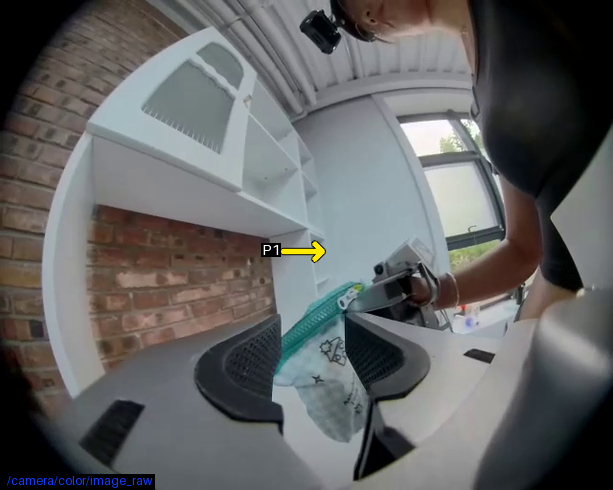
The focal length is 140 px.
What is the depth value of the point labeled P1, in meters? 0.925 metres
